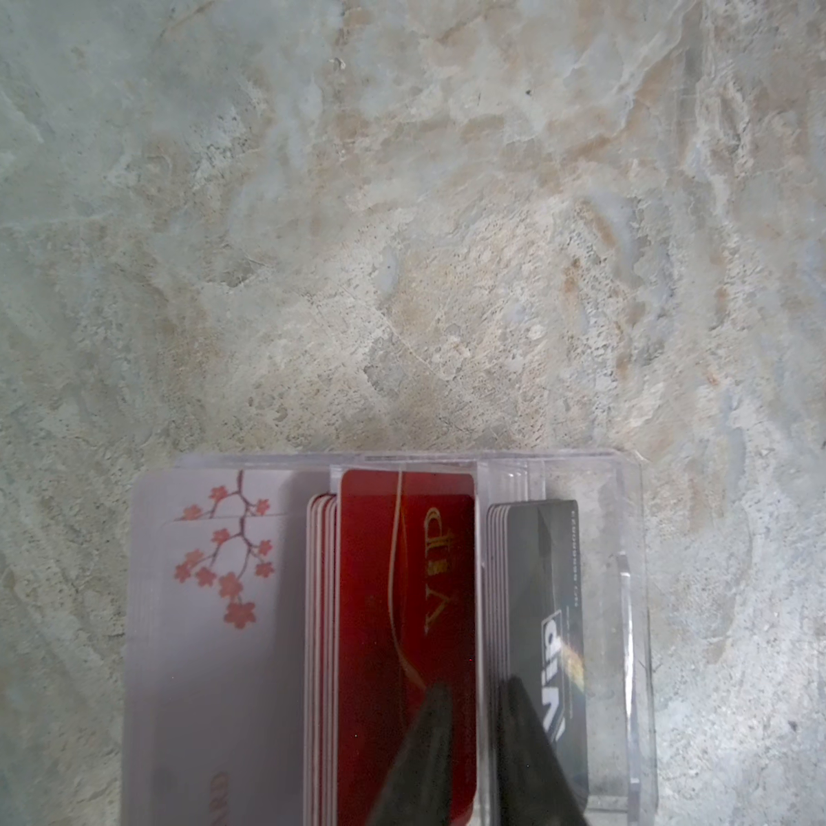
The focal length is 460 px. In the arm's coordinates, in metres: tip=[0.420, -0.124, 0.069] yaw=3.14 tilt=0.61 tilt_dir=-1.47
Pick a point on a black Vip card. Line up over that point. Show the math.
Black Vip card: pixel (545, 632)
Where the gripper would land: (472, 686)
Offset right in the image ~ 0.018 m
Offset up in the image ~ 0.008 m
Image right, in the arm's axes = (cos(yaw), sin(yaw)) = (cos(3.14), sin(3.14)) = (-1.000, 0.002)
Image up, in the arm's axes = (-sin(yaw), cos(yaw)) = (-0.002, -1.000)
Move = offset right * image right + offset up * image up = 0.018 * (-1.000, 0.002) + 0.008 * (-0.002, -1.000) = (-0.018, -0.008) m
Target = tip + move = (0.420, -0.124) + (-0.018, -0.008) = (0.402, -0.132) m
Length of the move = sqrt((-0.018)**2 + (-0.008)**2) = 0.01970 m
Lined up before moving (within 0.02 m)? 0.01970 < 0.02, so yes
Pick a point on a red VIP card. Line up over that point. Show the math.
Red VIP card: pixel (407, 514)
Where the gripper would land: (472, 686)
Offset right in the image ~ -0.014 m
Offset up in the image ~ 0.036 m
Image right, in the arm's axes = (cos(yaw), sin(yaw)) = (cos(3.14), sin(3.14)) = (-1.000, 0.002)
Image up, in the arm's axes = (-sin(yaw), cos(yaw)) = (-0.002, -1.000)
Move = offset right * image right + offset up * image up = -0.014 * (-1.000, 0.002) + 0.036 * (-0.002, -1.000) = (0.014, -0.036) m
Target = tip + move = (0.420, -0.124) + (0.014, -0.036) = (0.434, -0.160) m
Length of the move = sqrt(0.014**2 + (-0.036)**2) = 0.039 m
Lined up before moving (within 0.02 m)? 0.039 >= 0.02, so no
